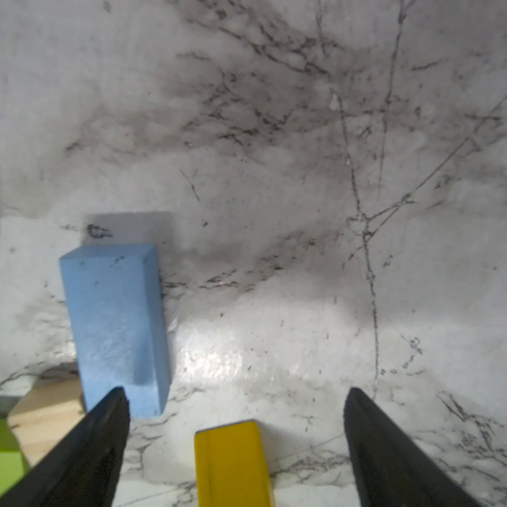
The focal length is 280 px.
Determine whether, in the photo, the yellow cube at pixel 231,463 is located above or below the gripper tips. In the photo, the yellow cube at pixel 231,463 is below the gripper tips.
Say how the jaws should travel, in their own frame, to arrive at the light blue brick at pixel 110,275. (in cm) It's 4.1cm to the left, 3.6cm up and 1.8cm forward in the gripper's frame.
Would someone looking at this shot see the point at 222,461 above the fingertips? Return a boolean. False.
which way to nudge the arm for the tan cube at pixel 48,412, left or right Hmm, left.
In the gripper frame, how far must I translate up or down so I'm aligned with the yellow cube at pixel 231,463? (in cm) The up/down move of the end effector in its own frame that lines it up with the yellow cube at pixel 231,463 is 4.5cm down.
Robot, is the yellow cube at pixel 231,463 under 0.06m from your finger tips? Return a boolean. True
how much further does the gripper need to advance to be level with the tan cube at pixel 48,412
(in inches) Roughly 0.3in ahead of the tips.
